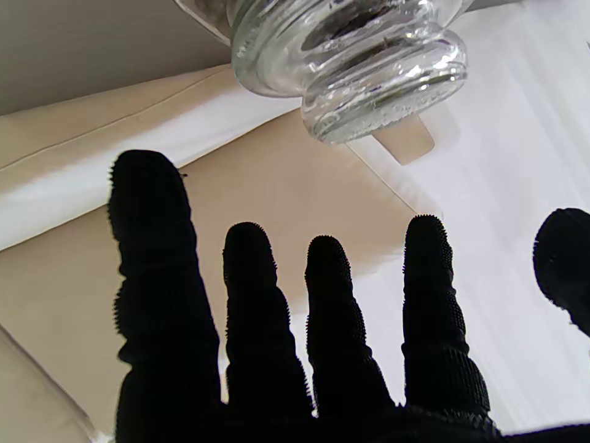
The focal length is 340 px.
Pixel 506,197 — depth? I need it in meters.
About 0.432 meters
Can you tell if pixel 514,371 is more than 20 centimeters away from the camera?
Yes
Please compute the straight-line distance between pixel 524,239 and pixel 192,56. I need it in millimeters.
About 462 millimeters
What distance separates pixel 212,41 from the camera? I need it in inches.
About 13.4 inches
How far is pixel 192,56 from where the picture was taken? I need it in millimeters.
About 355 millimeters
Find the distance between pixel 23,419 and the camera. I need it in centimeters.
About 34.3 centimeters
